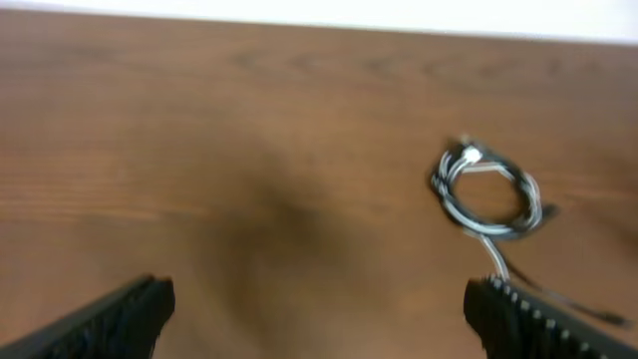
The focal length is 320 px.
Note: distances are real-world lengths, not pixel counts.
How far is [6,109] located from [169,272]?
29.3 centimetres

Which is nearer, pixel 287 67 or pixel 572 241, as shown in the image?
pixel 572 241

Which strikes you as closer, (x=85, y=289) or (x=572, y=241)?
(x=85, y=289)

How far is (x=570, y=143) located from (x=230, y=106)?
1.624 feet

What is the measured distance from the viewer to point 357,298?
31.7cm

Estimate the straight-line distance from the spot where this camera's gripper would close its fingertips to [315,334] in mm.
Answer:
226

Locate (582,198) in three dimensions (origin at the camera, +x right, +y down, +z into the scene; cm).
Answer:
(34.4, 2.5, 42.3)

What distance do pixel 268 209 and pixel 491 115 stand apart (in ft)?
1.200

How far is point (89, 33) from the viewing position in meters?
0.464

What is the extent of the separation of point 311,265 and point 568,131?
451 millimetres

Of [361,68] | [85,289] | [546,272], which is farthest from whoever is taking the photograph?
[361,68]

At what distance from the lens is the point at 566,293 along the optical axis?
1.143 ft

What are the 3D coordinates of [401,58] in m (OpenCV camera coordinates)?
(0.130, -0.200, 0.529)

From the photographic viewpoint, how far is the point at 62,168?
1.140 ft

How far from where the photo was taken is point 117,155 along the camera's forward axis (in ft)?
1.197

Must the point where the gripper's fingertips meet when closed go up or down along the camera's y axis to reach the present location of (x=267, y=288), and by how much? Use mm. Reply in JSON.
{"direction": "down", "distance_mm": 70}

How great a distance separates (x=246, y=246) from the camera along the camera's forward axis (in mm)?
329

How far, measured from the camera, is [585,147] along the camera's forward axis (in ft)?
1.563

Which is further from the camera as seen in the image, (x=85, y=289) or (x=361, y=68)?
(x=361, y=68)

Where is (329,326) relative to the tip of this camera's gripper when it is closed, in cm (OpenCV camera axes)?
(0.8, 10.2, 20.4)

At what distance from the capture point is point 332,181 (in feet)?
1.262

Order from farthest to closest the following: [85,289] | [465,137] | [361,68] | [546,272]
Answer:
[361,68]
[465,137]
[546,272]
[85,289]

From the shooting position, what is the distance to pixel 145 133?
386 mm

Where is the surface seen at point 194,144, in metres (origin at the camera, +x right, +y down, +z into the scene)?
(-0.152, -0.043, 0.387)

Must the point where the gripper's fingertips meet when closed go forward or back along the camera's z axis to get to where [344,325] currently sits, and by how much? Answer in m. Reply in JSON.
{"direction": "forward", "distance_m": 0.207}

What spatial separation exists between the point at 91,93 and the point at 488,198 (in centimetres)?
51.9

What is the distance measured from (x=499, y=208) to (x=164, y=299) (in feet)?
1.318
